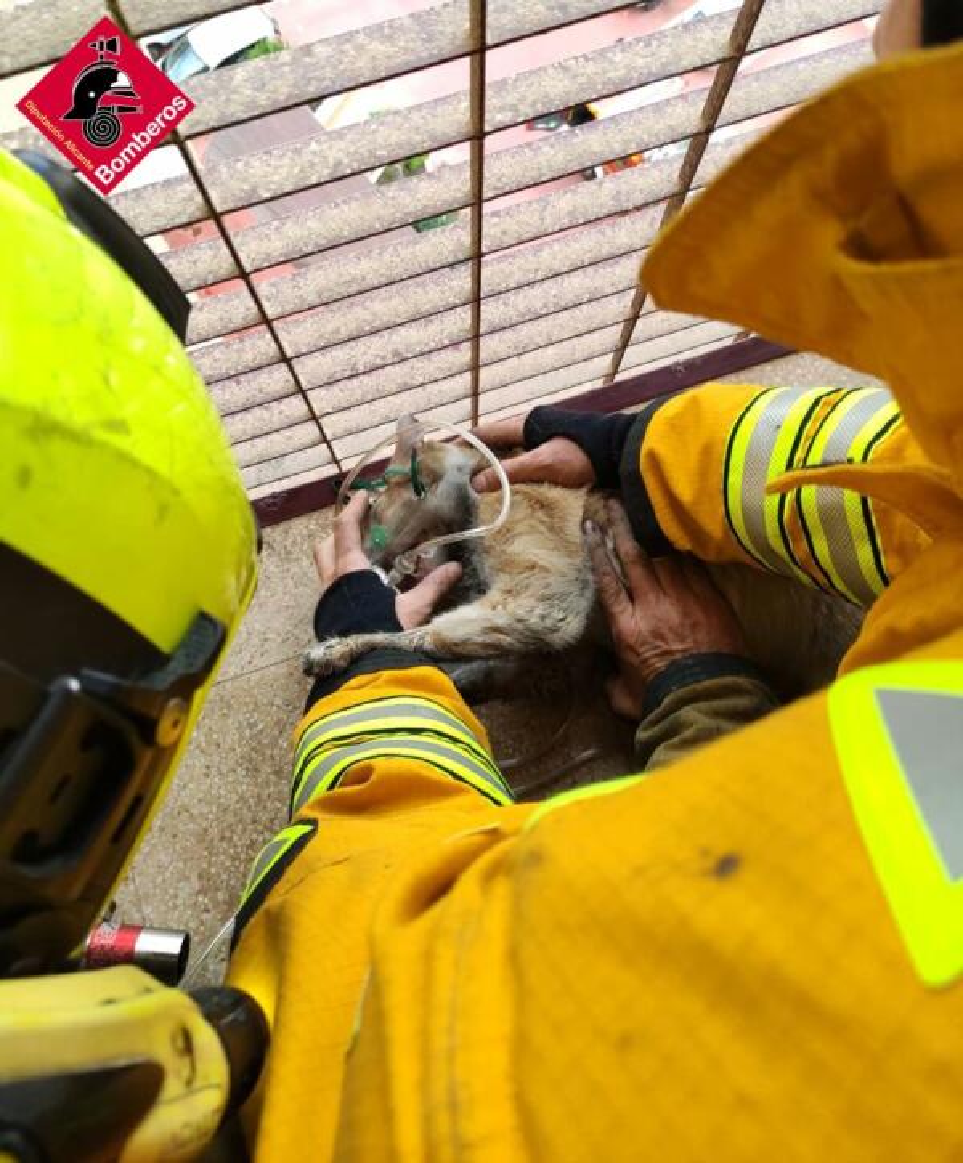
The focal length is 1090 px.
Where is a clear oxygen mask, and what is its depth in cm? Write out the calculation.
Location: (419, 491)
Edge pixels: (369, 530), (493, 454)
Apparent size = sqrt((493 - 369)^2 + (530 - 454)^2) = 145 px
Physical size ≈ 10.0 cm
Distance = focal length * physical size / apparent size = 1090 * 10.0 / 145 = 75.2 cm
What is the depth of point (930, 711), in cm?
27.6
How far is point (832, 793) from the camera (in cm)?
27.1
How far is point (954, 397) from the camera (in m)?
0.300
